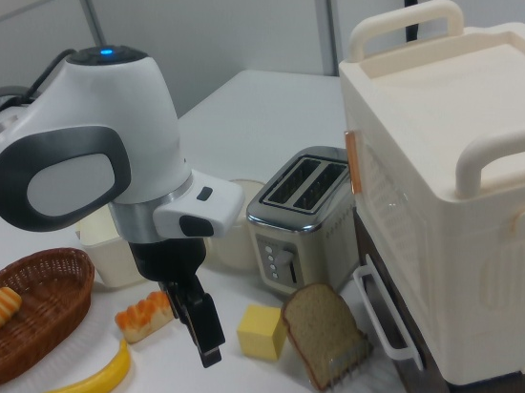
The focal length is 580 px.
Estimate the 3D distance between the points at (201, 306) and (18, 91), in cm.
27.3
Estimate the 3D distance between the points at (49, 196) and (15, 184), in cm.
2.7
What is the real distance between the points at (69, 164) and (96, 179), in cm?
2.8
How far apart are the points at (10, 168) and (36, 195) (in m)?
0.03
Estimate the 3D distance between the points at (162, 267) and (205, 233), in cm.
6.9
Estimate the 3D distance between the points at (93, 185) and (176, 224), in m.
0.09
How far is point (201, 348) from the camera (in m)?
0.58
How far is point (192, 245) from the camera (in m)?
0.57
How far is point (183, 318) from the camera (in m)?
0.60
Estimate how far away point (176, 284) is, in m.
0.59
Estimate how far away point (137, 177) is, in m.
0.51
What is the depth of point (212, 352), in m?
0.61
